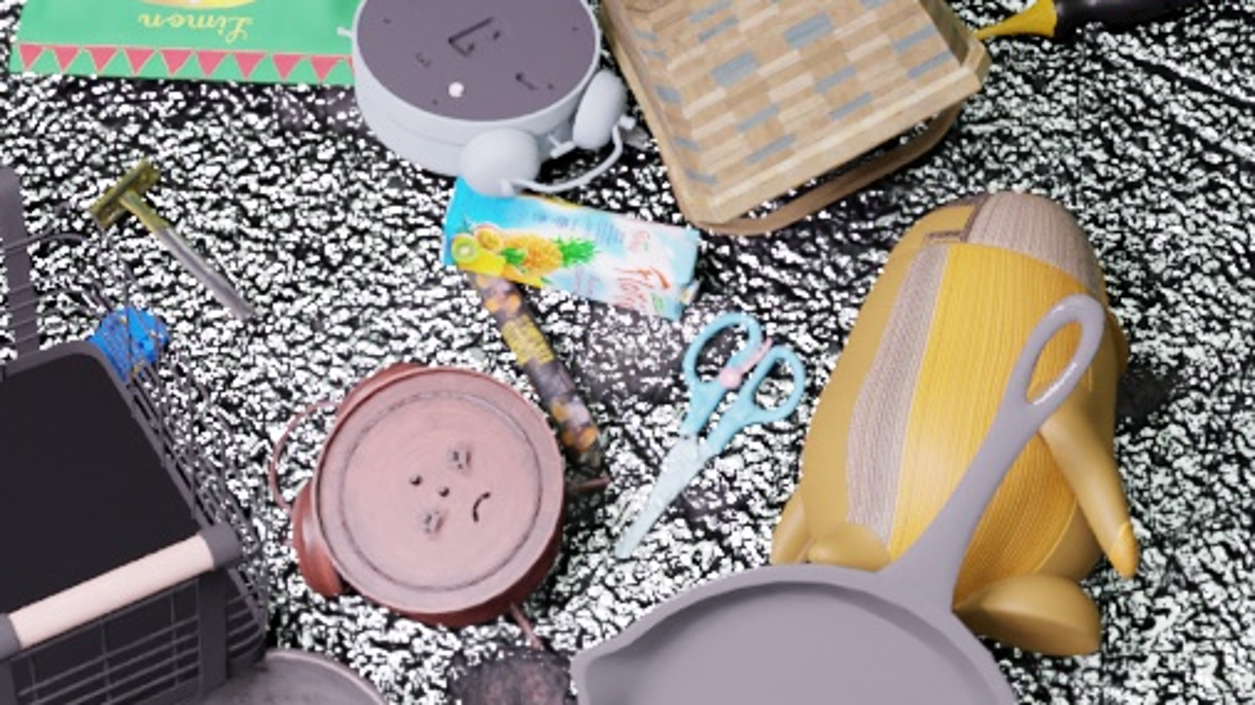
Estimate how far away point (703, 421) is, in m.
1.10
